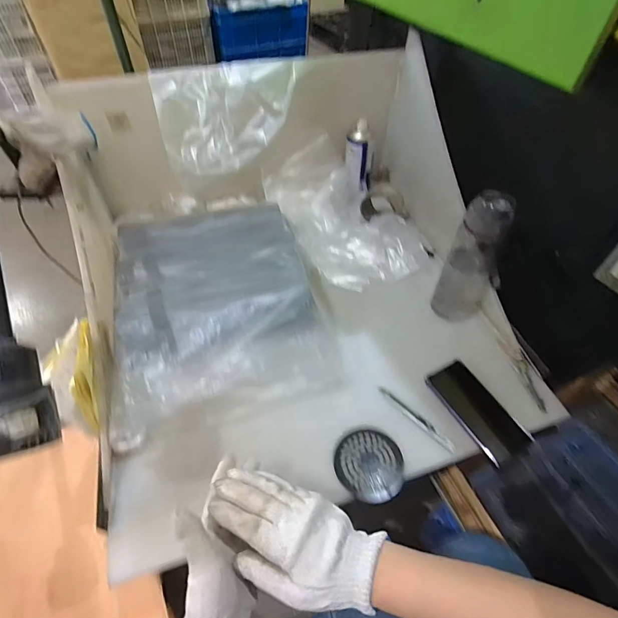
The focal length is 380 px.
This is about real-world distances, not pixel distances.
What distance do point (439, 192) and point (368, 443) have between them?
0.471 meters

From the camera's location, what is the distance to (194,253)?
63.8cm

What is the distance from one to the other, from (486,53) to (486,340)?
0.458 metres

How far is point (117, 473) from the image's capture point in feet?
1.664

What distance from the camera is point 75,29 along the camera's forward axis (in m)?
1.573

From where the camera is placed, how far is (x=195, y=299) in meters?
0.592

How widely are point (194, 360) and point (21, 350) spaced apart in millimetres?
235

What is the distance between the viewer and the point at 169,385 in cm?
52.3

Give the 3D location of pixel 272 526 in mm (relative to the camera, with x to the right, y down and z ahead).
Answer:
(-34, 203, 352)

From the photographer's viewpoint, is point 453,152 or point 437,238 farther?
point 437,238

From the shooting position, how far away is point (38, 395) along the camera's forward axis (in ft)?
1.088

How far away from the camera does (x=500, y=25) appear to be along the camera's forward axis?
0.555 meters

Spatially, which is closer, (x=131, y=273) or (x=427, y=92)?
(x=131, y=273)

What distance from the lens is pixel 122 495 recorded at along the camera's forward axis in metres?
0.494

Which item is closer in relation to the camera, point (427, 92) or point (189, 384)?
point (189, 384)

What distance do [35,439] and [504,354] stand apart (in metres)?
0.646

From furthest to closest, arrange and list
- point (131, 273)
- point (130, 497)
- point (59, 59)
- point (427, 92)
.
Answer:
point (59, 59)
point (427, 92)
point (131, 273)
point (130, 497)

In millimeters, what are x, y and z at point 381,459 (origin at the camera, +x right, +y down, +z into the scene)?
(103, 214, 535)

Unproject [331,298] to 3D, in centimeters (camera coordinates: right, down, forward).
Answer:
(4.4, -2.1, 72.8)

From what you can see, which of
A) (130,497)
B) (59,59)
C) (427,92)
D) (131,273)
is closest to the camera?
(130,497)

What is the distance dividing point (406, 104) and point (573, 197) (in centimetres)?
36.3

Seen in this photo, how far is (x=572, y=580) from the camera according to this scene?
0.572 metres

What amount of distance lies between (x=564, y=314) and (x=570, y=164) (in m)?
0.275
